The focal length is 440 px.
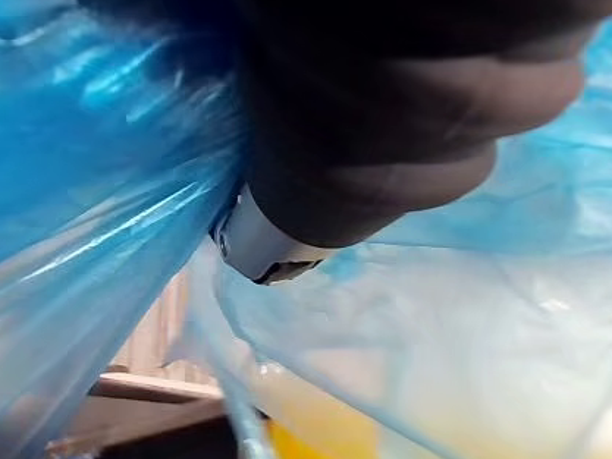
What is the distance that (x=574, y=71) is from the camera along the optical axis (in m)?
0.07

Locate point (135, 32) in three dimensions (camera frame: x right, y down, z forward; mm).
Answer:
(-38, -44, 94)

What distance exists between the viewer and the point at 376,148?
0.273 feet

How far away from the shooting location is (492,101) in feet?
0.23

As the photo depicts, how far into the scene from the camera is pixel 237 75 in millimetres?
88

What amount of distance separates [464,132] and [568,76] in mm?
18

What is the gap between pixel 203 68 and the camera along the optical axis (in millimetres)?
101

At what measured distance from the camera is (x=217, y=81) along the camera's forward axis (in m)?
0.10

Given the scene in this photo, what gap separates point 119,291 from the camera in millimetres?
119

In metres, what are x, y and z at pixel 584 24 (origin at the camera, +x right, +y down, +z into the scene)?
(0.039, -0.029, 0.065)

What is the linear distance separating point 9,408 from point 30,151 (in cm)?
7.0

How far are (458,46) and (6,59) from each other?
0.09m

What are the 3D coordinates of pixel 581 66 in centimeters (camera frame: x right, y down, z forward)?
(4.7, -2.8, 7.9)

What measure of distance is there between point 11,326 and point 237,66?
0.282 feet

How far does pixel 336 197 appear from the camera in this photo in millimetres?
96

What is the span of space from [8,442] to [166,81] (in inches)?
4.24

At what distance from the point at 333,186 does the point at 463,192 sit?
2.8 cm

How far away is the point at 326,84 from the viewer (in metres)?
0.07
